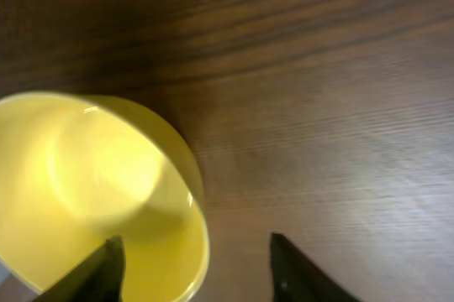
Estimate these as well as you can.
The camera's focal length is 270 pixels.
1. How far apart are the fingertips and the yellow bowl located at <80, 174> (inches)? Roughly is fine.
Approx. 4 inches
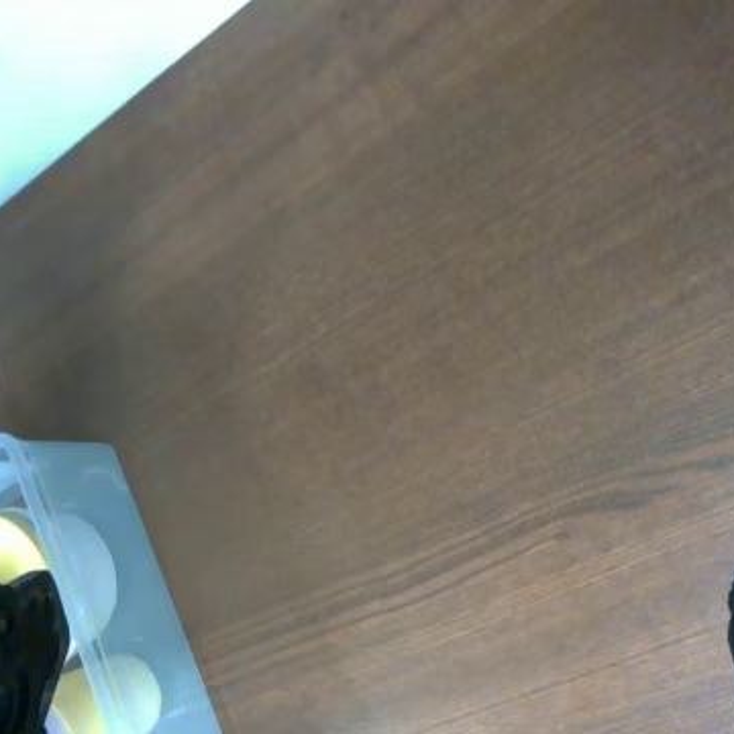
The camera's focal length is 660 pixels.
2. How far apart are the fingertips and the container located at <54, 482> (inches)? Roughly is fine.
Approx. 15 inches
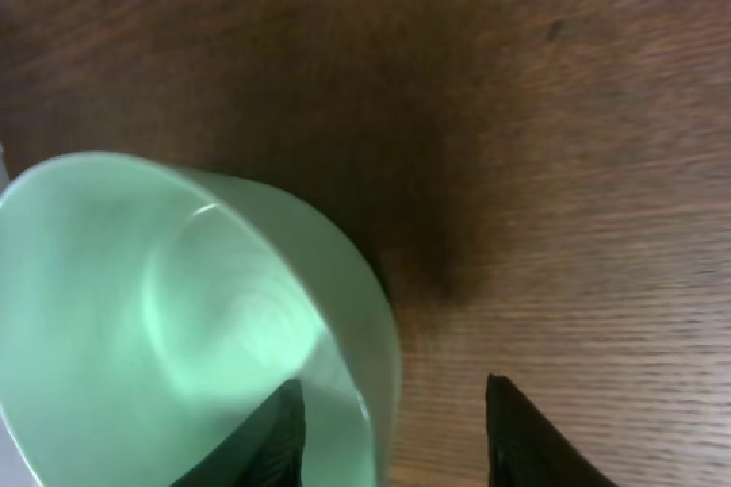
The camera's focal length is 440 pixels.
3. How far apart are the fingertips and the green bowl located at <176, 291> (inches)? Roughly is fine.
Approx. 3 inches
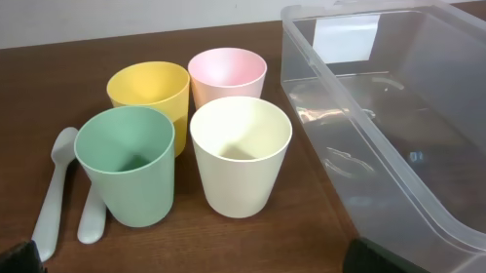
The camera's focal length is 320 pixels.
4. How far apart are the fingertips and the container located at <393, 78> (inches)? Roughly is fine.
Approx. 17 inches
